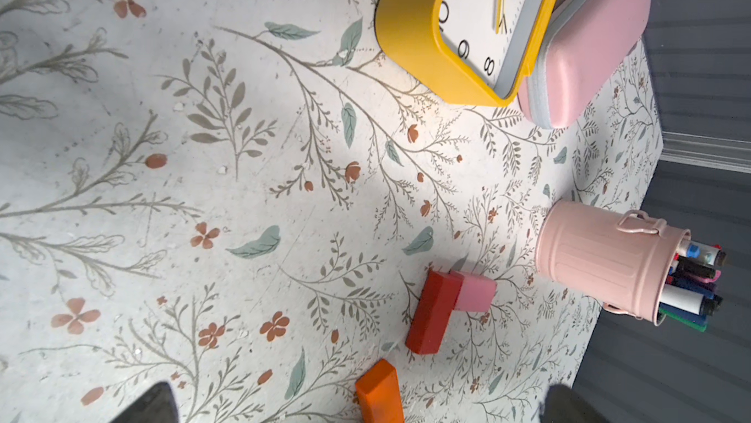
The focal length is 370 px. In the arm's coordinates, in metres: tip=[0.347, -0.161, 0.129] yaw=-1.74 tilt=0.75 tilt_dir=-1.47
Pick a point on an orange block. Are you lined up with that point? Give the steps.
Orange block: pixel (379, 384)
Spot straight below the gripper: (207, 256)
Error right in the image ~ 0.102 m
Error up in the image ~ -0.120 m
Image right, in the arm's axes = (cos(yaw), sin(yaw)) = (cos(-1.74), sin(-1.74)) = (-0.168, -0.986)
Image up, in the arm's axes = (-sin(yaw), cos(yaw)) = (0.986, -0.168)
Move = error right * image right + error up * image up = 0.102 * (-0.168, -0.986) + (-0.120) * (0.986, -0.168) = (-0.135, -0.080) m
New position = tip + move = (0.347, -0.161) + (-0.135, -0.080) = (0.212, -0.241) m
Distance to move = sqrt((-0.135)**2 + (-0.080)**2) = 0.157 m
Lined up (within 0.02 m)? 0.157 >= 0.02, so no
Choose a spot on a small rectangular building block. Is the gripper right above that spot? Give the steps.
Small rectangular building block: pixel (441, 288)
Spot straight below the gripper: (207, 256)
Error right in the image ~ 0.161 m
Error up in the image ~ -0.069 m
Image right, in the arm's axes = (cos(yaw), sin(yaw)) = (cos(-1.74), sin(-1.74)) = (-0.168, -0.986)
Image up, in the arm's axes = (-sin(yaw), cos(yaw)) = (0.986, -0.168)
Move = error right * image right + error up * image up = 0.161 * (-0.168, -0.986) + (-0.069) * (0.986, -0.168) = (-0.095, -0.147) m
New position = tip + move = (0.347, -0.161) + (-0.095, -0.147) = (0.252, -0.308) m
Distance to move = sqrt((-0.095)**2 + (-0.147)**2) = 0.175 m
Lined up (within 0.02 m)? 0.175 >= 0.02, so no
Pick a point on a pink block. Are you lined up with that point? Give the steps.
Pink block: pixel (478, 288)
Spot straight below the gripper: (207, 256)
Error right in the image ~ 0.211 m
Error up in the image ~ -0.087 m
Image right, in the arm's axes = (cos(yaw), sin(yaw)) = (cos(-1.74), sin(-1.74)) = (-0.168, -0.986)
Image up, in the arm's axes = (-sin(yaw), cos(yaw)) = (0.986, -0.168)
Move = error right * image right + error up * image up = 0.211 * (-0.168, -0.986) + (-0.087) * (0.986, -0.168) = (-0.121, -0.193) m
New position = tip + move = (0.347, -0.161) + (-0.121, -0.193) = (0.226, -0.354) m
Distance to move = sqrt((-0.121)**2 + (-0.193)**2) = 0.228 m
Lined up (within 0.02 m)? 0.228 >= 0.02, so no
